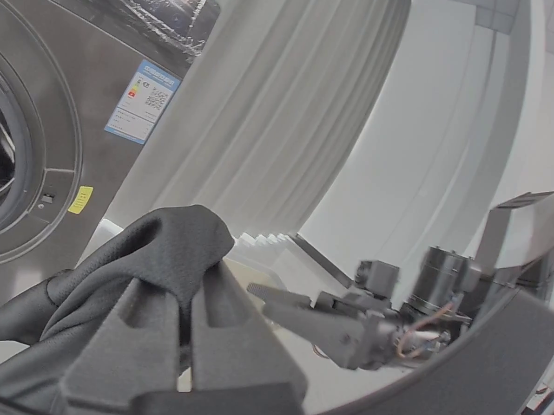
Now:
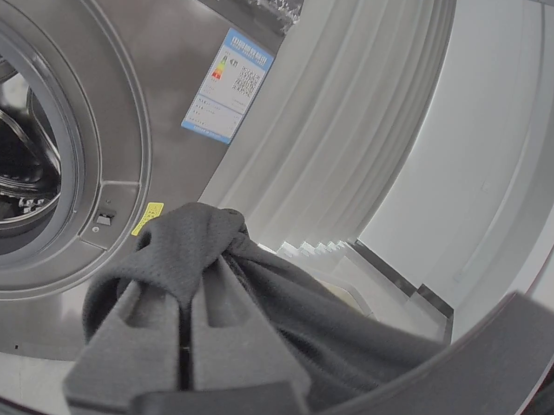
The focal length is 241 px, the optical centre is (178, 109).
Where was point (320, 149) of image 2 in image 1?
[257, 149]
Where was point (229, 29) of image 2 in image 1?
[143, 60]
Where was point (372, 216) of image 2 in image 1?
[312, 212]
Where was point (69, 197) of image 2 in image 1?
[21, 181]
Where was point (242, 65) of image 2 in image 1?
[153, 86]
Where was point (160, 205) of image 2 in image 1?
[90, 189]
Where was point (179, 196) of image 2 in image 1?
[106, 182]
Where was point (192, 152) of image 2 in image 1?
[113, 149]
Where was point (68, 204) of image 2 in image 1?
[19, 187]
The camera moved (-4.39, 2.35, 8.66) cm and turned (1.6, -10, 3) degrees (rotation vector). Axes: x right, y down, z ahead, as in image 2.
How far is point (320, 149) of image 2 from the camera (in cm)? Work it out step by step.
Match in image 1: (257, 149)
Lens distortion: too large to triangulate
Depth: about 100.7 cm
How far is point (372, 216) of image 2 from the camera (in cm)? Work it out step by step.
Match in image 1: (312, 212)
Lens distortion: too large to triangulate
Depth: about 165.1 cm
